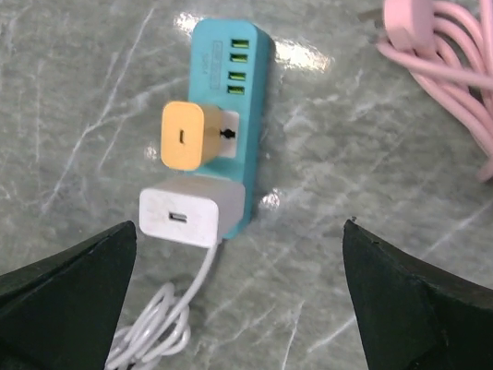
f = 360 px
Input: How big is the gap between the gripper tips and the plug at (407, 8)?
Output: 15.1 cm
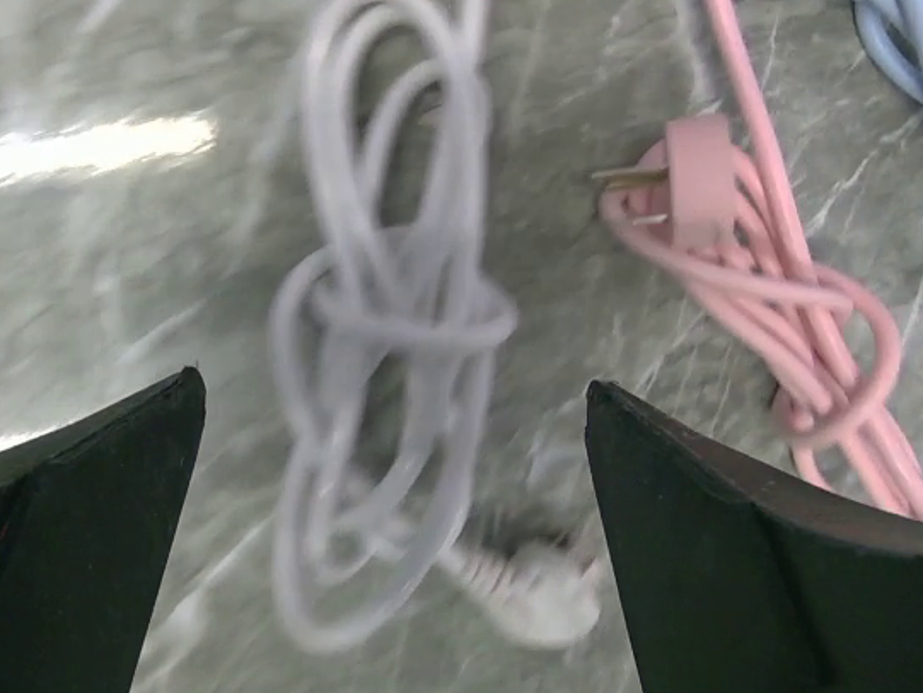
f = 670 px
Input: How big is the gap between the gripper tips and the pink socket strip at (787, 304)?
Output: 14.2 cm
